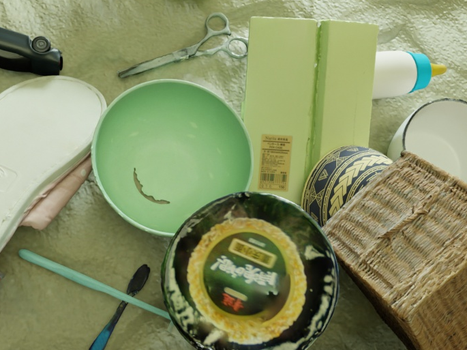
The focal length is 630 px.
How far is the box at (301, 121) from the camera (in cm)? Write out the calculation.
Edge pixels: (300, 18), (300, 203)
Actual size parallel to the image plane ~ 18.5 cm
Apparent size = 203 - 18 = 185 px
Distance = focal length * actual size / apparent size = 630 * 18.5 / 185 = 63.0 cm
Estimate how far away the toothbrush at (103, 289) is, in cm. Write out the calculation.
Edge pixels: (18, 252), (170, 318)
Actual size parallel to the image plane ~ 15.3 cm
Apparent size = sqrt((170 - 18)**2 + (318 - 252)**2) = 166 px
Distance = focal length * actual size / apparent size = 630 * 15.3 / 166 = 58.1 cm
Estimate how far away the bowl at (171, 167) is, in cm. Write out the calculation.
Edge pixels: (91, 158), (252, 158)
Actual size parallel to the image plane ~ 15.5 cm
Apparent size = 252 - 91 = 161 px
Distance = focal length * actual size / apparent size = 630 * 15.5 / 161 = 60.7 cm
